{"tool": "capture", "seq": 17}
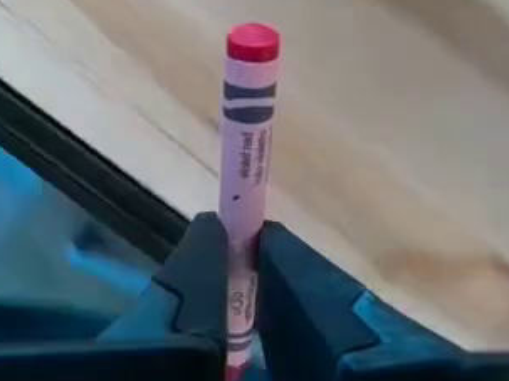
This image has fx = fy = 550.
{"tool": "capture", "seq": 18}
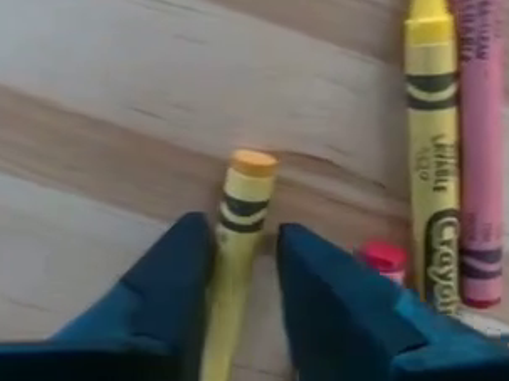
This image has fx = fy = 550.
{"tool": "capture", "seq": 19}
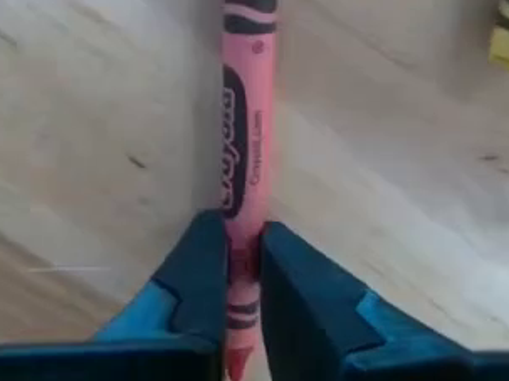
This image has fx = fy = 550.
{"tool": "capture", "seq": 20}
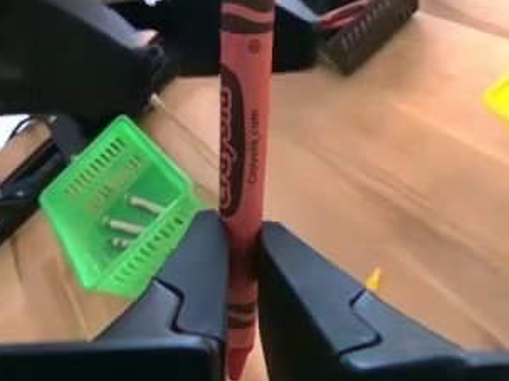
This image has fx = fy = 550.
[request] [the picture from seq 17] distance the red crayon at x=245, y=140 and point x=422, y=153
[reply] Close to 6.3 cm.
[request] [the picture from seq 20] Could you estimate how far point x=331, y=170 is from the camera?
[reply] That's 42.8 cm.
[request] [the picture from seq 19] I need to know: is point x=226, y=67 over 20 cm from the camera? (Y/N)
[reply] N
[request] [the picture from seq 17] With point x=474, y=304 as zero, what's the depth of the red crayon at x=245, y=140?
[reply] I'd say -6.6 cm.
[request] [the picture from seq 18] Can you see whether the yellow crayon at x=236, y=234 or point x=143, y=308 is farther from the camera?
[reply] Probably the yellow crayon at x=236, y=234.
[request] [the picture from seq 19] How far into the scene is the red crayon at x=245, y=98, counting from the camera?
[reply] About 8.5 cm.
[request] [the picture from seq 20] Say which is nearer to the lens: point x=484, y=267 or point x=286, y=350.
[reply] Point x=286, y=350.
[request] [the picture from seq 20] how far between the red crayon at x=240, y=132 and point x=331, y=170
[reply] Just about 34.3 cm.
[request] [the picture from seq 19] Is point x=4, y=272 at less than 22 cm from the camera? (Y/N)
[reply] Y
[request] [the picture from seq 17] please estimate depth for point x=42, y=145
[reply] I'd say 16.4 cm.
